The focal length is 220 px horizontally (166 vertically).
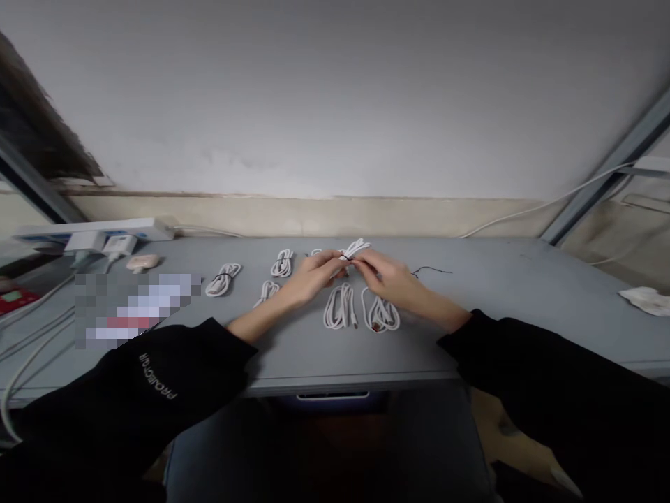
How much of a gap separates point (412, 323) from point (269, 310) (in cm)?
19.8

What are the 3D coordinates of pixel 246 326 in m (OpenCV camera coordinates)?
(-0.092, 0.103, 0.235)

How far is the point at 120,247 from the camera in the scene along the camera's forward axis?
464mm

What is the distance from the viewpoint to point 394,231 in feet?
1.821

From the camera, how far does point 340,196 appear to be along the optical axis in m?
0.492

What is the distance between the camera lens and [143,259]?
1.399 feet

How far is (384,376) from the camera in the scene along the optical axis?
231 millimetres

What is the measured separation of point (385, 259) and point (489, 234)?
0.471 meters

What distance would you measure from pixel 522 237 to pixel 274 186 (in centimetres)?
65.5

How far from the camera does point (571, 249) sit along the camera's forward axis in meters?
0.565

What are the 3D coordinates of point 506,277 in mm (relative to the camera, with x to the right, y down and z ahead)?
(324, 64, 398)

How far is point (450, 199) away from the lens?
1.635 ft

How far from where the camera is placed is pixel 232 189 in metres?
0.485

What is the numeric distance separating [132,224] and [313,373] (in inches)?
20.24

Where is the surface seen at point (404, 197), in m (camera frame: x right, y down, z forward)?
(0.162, -0.166, 0.502)

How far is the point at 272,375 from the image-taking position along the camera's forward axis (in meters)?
0.244
